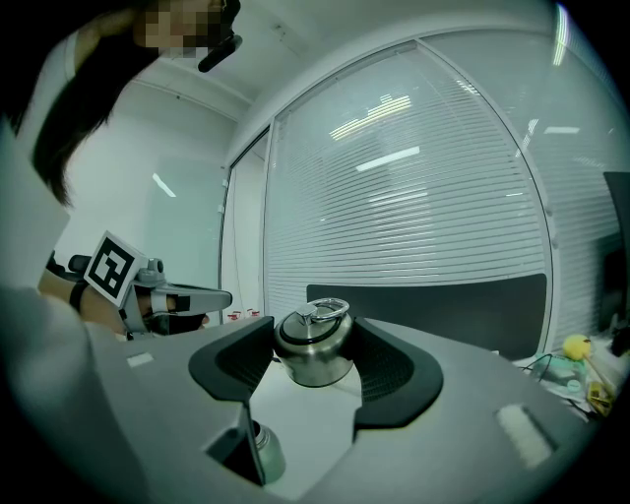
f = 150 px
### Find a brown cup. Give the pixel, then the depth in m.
no brown cup in this image

